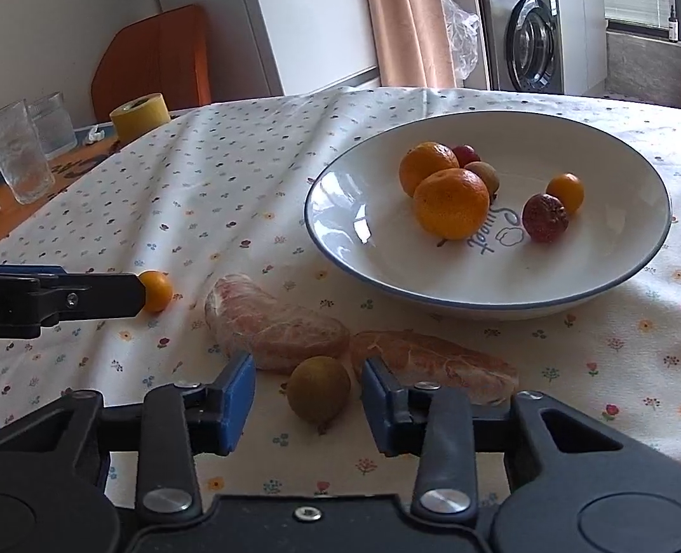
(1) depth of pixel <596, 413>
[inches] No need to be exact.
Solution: 7
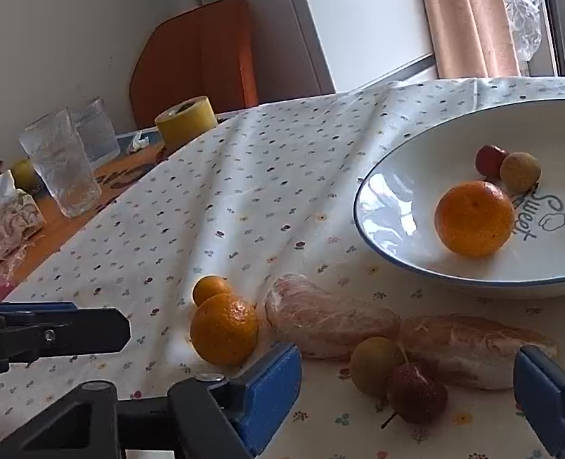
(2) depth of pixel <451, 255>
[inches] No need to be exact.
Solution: 11
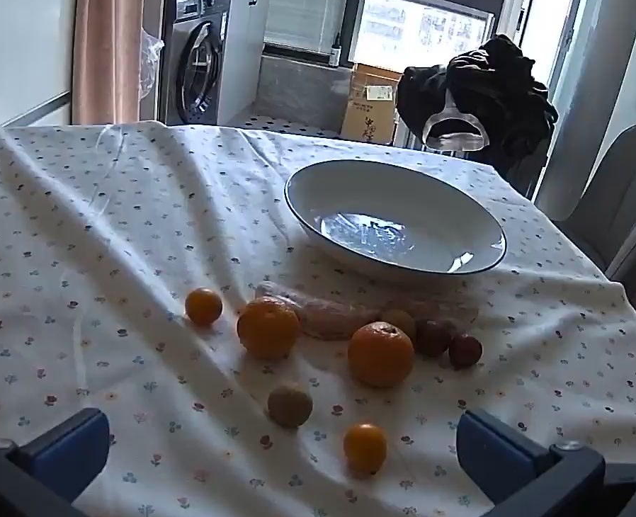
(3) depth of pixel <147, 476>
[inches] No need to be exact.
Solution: 10
